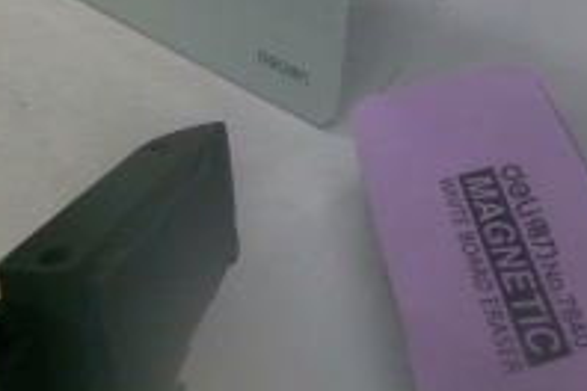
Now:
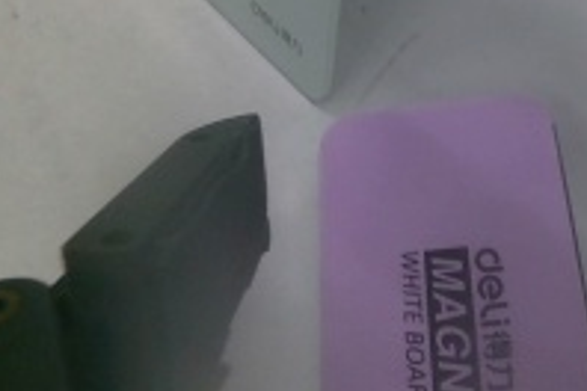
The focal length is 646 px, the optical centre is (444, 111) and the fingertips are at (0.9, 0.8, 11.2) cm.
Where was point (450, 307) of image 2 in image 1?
[490, 209]
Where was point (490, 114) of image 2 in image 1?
[485, 80]
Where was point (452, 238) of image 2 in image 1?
[478, 164]
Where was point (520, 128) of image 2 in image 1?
[512, 86]
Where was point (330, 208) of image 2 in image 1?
[370, 162]
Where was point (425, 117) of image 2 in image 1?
[433, 89]
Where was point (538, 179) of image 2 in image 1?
[537, 117]
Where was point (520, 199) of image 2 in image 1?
[526, 132]
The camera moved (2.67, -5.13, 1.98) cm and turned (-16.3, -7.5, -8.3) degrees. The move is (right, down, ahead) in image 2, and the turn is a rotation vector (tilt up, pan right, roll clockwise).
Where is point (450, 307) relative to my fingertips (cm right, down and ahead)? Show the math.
In image 1: (490, 209)
Lens distortion: small
Corrected for the turn = (490, 209) rotated by (16.3, 7.5, 8.3) degrees = (575, 36)
Disparity in y = 36 − 307 = -271 px
Pixels from centre = 36 − 111 = -75 px
Depth = (focal length × move down − pixels from centre × move ahead) / disparity = (646 × (-5.13) − (-75) × 1.98) / (-271) = (-3313.98 − (-148.5)) / (-271) = -3165.48 / (-271) = 11.7 cm
Right of the camera = (x − centre x) × depth / focal length = (450 − 444) × 11.7 / 646 = 0.1 cm
Down from the camera = (y − centre y) × depth / focal length = (307 − 111) × 11.7 / 646 = 3.5 cm
Offset = (right, down, depth) − fingertips = (0.1, 3.5, 11.7) − (0.9, 0.8, 11.2) = (-0.8, 2.7, 0.5) cm
Between the fingers? no
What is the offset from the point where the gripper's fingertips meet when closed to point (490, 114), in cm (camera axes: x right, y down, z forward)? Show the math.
In image 1: (485, 80)
Lens distortion: small
Corrected for the turn = (485, 80) rotated by (16.3, 7.5, 8.3) degrees = (595, -101)
Disparity in y = -101 − 114 = -215 px
Pixels from centre = -101 − 111 = -212 px
Depth = (focal length × move down − pixels from centre × move ahead) / disparity = (646 × (-5.13) − (-212) × 1.98) / (-215) = (-3313.98 − (-419.76)) / (-215) = -2894.22 / (-215) = 13.5 cm
Right of the camera = (x − centre x) × depth / focal length = (490 − 444) × 13.5 / 646 = 1.0 cm
Down from the camera = (y − centre y) × depth / focal length = (114 − 111) × 13.5 / 646 = 0.1 cm
Offset = (right, down, depth) − fingertips = (1.0, 0.1, 13.5) − (0.9, 0.8, 11.2) = (0.1, -0.7, 2.3) cm
Between the fingers? no
